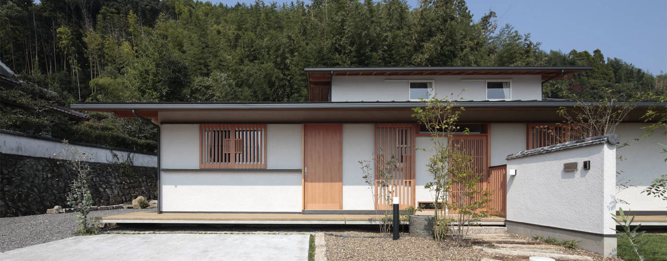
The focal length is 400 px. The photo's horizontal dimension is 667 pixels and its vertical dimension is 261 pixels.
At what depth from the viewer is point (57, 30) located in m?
24.9

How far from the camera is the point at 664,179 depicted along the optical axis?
5.30 meters

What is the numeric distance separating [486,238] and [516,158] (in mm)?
1487

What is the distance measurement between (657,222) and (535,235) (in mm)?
2363

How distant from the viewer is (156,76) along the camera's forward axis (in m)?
19.0

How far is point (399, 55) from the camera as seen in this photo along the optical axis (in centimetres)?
1750

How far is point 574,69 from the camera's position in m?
10.1

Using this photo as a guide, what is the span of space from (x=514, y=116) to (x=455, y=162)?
2.78 m

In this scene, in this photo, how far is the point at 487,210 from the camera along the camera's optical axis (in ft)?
25.0

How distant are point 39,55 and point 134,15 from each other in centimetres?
677

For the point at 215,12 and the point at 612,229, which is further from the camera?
the point at 215,12

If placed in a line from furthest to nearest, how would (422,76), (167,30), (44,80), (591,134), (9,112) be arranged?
(167,30) > (44,80) > (9,112) > (422,76) > (591,134)

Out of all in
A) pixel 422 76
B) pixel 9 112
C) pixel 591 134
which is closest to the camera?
pixel 591 134

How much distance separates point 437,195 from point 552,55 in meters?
35.6

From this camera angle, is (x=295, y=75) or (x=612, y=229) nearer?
(x=612, y=229)

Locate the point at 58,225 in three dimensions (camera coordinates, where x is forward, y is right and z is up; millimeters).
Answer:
(7922, -5432, -1869)

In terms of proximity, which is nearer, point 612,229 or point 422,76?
point 612,229

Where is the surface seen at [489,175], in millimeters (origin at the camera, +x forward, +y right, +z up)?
(8016, 3110, -891)

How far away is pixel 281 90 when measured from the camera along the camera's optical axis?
1838cm

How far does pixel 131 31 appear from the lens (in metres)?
28.0

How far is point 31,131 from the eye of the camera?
11867 mm

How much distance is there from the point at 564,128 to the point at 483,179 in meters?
1.89

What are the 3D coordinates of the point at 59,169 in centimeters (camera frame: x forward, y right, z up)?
(1102, -754, -108)
